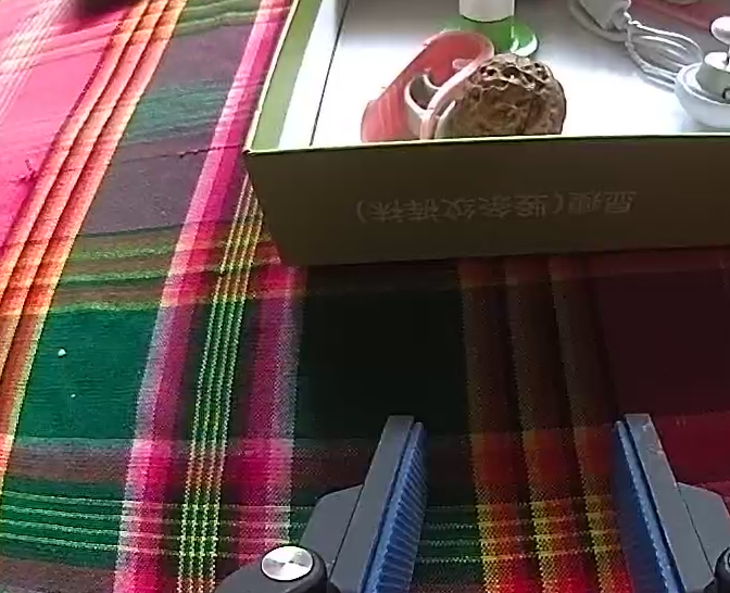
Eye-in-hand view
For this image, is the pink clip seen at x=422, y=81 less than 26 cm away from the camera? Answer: Yep.
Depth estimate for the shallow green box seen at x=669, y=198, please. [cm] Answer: 13.0
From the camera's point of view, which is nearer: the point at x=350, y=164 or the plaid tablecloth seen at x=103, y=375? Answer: point at x=350, y=164
